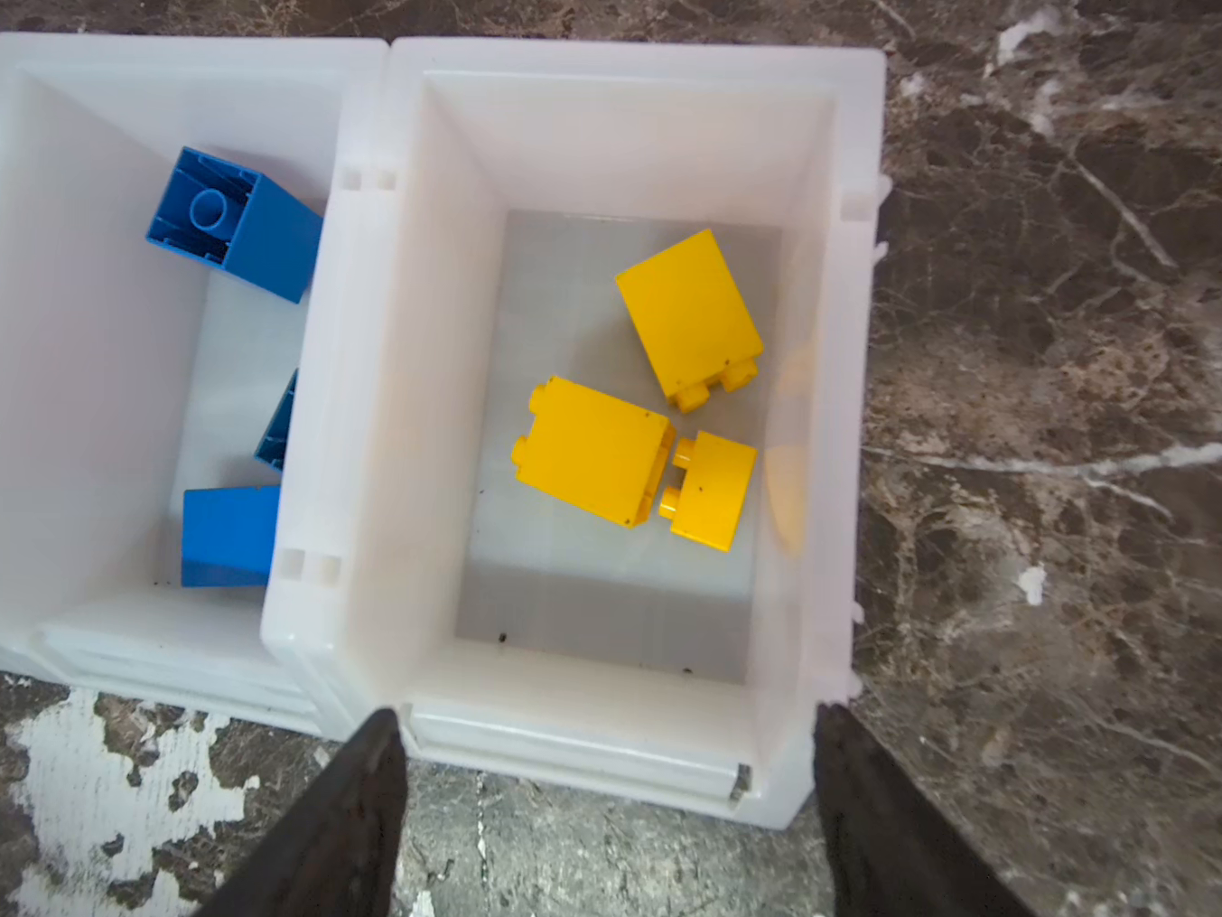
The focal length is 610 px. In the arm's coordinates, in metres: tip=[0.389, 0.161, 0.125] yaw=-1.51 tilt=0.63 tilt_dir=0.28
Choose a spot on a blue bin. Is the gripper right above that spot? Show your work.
Blue bin: pixel (25, 340)
Going straight down, the gripper lands at: (650, 607)
Error right in the image ~ -0.177 m
Error up in the image ~ 0.078 m
Image right, in the arm's axes = (cos(yaw), sin(yaw)) = (cos(-1.51), sin(-1.51)) = (0.061, -0.998)
Image up, in the arm's axes = (-sin(yaw), cos(yaw)) = (0.998, 0.061)
Move = error right * image right + error up * image up = -0.177 * (0.061, -0.998) + 0.078 * (0.998, 0.061) = (0.067, 0.181) m
New position = tip + move = (0.389, 0.161) + (0.067, 0.181) = (0.456, 0.342) m
Length of the move = sqrt(0.067**2 + 0.181**2) = 0.193 m
Lined up (within 0.02 m)? 0.193 >= 0.02, so no
